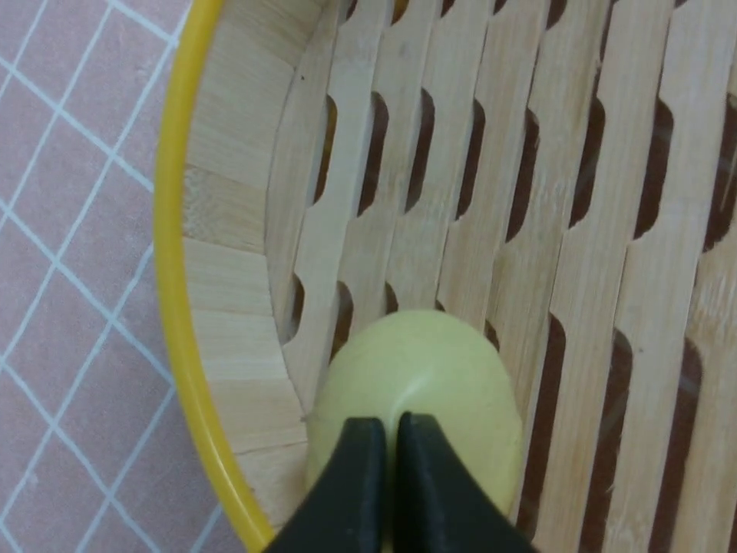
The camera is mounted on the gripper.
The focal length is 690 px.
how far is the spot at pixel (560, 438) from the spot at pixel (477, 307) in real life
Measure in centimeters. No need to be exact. My estimate is 4 centimeters.
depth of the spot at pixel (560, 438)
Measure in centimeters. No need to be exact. 16 centimeters from the camera.
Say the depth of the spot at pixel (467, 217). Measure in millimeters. I'd estimate 175 millimeters.
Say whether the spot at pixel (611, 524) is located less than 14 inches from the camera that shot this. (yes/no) Yes
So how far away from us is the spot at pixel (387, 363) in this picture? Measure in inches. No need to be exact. That's 5 inches.
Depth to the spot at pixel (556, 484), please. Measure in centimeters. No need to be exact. The camera is 15 centimeters from the spot at pixel (556, 484).
